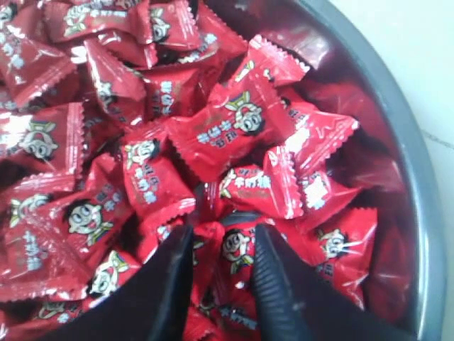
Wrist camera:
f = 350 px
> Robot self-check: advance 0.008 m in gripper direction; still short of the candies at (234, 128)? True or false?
true
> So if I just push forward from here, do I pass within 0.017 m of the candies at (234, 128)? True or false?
false
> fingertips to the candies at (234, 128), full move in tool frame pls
0.004 m right, 0.037 m up and 0.019 m forward
